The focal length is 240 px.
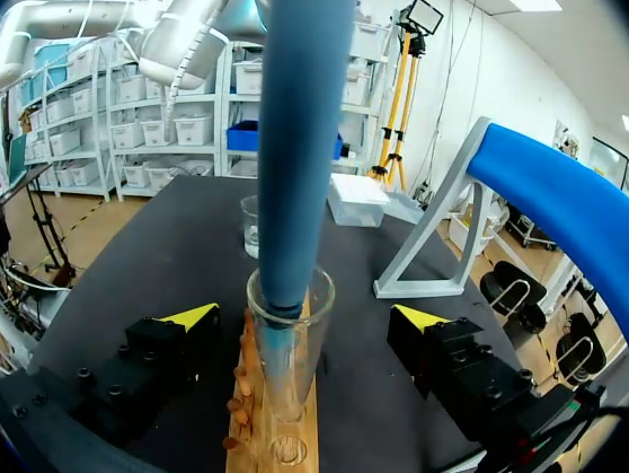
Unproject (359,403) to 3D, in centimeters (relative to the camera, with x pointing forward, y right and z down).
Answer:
(19.9, 4.7, 17.3)

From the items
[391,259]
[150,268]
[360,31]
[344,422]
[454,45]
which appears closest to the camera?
[344,422]

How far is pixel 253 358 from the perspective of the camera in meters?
0.194

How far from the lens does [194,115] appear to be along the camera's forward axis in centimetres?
173.7

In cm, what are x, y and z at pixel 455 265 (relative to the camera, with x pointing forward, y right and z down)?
(41.8, 28.5, 6.2)

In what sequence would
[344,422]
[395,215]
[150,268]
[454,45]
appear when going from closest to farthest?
[344,422]
[150,268]
[395,215]
[454,45]

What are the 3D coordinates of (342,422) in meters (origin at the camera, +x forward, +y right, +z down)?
(0.180, 0.029, 0.183)

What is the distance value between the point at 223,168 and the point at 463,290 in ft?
5.888

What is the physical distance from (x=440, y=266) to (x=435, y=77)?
7.682 ft

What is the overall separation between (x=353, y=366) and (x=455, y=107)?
271.8 cm

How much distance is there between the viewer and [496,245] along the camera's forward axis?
2.057 meters

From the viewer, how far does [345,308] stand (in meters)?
0.309

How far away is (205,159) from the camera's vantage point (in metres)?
1.879

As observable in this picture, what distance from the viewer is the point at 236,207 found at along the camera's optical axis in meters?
0.494

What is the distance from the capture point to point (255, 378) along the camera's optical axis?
0.188m

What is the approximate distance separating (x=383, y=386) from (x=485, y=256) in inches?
89.59

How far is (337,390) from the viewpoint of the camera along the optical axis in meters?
0.211

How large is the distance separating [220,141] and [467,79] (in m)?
2.574

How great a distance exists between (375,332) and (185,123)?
6.220 feet

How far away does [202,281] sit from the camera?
30.9 cm

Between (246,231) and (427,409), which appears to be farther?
(246,231)

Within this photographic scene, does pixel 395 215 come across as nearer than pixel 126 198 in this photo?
Yes

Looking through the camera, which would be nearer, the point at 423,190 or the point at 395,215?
the point at 395,215
